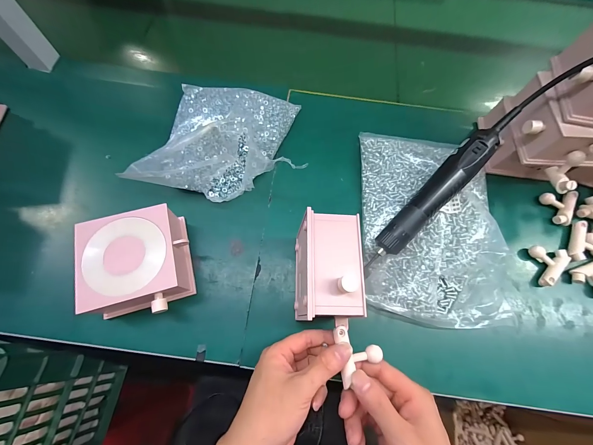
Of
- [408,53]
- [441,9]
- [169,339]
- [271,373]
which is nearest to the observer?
[271,373]

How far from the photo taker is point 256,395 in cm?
24.1

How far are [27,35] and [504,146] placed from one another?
0.745 meters

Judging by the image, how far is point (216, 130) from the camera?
381 mm

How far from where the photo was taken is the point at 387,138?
414 millimetres

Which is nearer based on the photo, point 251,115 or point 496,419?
point 251,115

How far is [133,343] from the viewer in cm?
32.4

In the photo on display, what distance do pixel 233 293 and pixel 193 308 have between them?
54 mm

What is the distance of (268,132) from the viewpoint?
1.271 ft

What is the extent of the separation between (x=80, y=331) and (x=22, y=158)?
27.2cm

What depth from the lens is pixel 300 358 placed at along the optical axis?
11.81 inches

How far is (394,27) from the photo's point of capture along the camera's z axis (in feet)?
1.795

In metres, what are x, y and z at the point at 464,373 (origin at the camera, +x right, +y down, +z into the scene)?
(0.200, 0.180, 0.315)

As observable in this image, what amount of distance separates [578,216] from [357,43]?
45.6 cm

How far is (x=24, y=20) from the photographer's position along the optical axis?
1.311 ft

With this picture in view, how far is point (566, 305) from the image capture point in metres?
0.350

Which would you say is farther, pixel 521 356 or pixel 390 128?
pixel 390 128

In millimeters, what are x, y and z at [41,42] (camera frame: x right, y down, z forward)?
(-414, -293, 427)

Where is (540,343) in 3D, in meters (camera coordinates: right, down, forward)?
(0.312, 0.155, 0.337)

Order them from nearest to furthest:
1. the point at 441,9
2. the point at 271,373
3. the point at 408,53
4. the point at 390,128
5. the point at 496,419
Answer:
1. the point at 271,373
2. the point at 390,128
3. the point at 408,53
4. the point at 441,9
5. the point at 496,419

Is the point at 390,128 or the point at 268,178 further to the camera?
the point at 390,128

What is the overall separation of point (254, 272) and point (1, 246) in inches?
13.14

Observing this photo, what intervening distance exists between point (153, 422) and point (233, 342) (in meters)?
0.488
